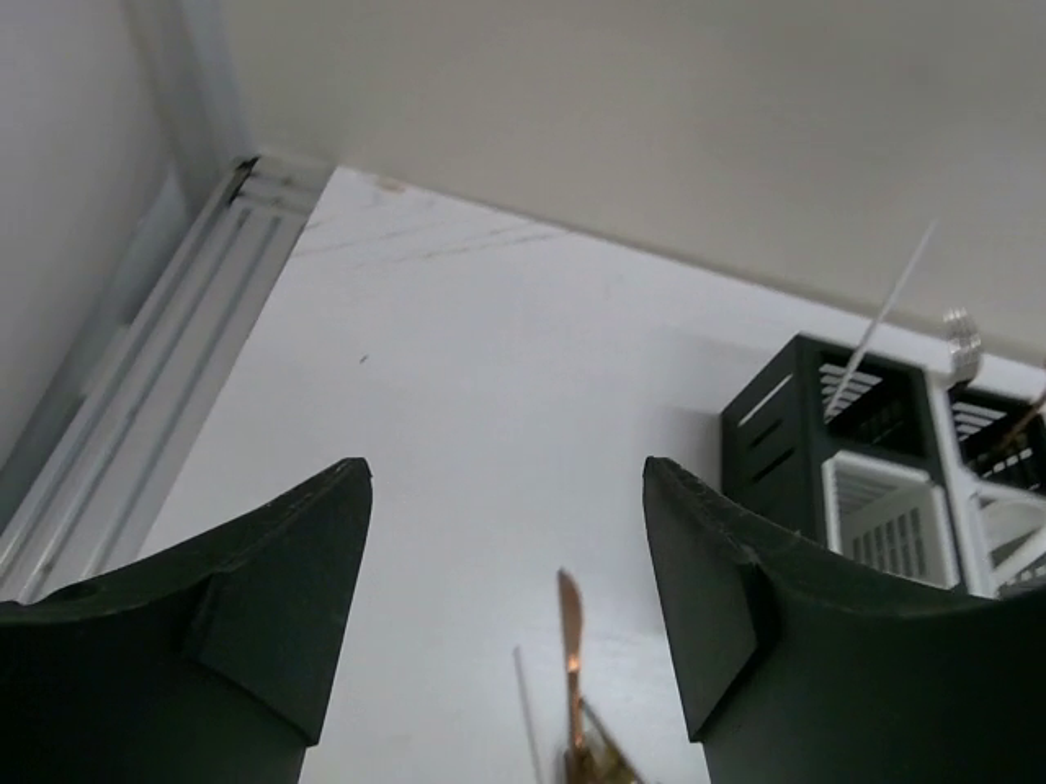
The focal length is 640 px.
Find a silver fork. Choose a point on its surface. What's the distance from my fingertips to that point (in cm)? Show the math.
Where the fingertips would meet: pixel (502, 470), depth ≈ 14.9 cm
Silver fork: pixel (965, 335), depth ≈ 46.6 cm
Forward = object depth − fingertip depth = 46.6 − 14.9 = 31.7 cm
Right of the fingertips ≈ 32.8 cm
Down from the fingertips ≈ -6.4 cm
Straight-line distance = √(forward² + right² + down²) = √(31.7² + 32.8² + (-6.4)²) = 46.1 cm
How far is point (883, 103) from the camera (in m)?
0.498
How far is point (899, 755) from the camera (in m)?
0.052
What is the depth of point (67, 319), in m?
0.540
